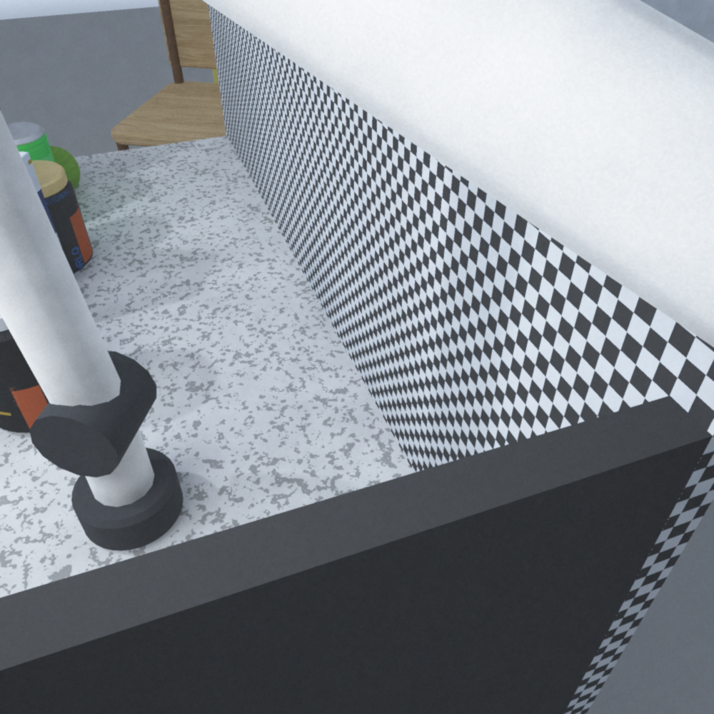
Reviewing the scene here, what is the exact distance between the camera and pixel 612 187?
0.363ft

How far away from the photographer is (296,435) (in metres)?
0.547

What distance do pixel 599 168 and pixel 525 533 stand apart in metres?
0.129

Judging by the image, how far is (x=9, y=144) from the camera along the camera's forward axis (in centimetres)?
30.4

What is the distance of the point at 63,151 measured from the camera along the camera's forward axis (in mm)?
852

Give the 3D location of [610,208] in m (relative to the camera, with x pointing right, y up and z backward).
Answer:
(0.045, 0.026, -0.113)

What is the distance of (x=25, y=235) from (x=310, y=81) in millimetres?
303

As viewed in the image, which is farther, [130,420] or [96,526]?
[96,526]

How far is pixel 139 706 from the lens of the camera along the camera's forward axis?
0.186 meters

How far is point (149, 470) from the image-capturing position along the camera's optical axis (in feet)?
1.504

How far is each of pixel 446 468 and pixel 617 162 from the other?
11.3cm

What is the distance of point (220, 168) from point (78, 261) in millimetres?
300

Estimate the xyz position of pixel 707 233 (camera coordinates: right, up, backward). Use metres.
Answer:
(0.058, 0.021, -0.106)

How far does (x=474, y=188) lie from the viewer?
0.317 meters

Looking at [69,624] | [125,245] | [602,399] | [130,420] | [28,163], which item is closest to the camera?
[69,624]

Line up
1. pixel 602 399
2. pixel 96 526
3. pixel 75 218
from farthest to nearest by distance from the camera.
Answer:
pixel 75 218 → pixel 96 526 → pixel 602 399

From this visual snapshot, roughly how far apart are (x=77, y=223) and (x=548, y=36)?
70.1 cm

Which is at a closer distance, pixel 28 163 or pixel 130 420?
pixel 130 420

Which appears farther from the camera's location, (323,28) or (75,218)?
(75,218)

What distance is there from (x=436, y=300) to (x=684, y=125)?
28.9 cm

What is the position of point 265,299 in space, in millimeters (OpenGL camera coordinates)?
(-100, 63, -697)

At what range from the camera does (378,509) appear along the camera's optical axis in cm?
18.6

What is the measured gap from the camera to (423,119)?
12.6 centimetres
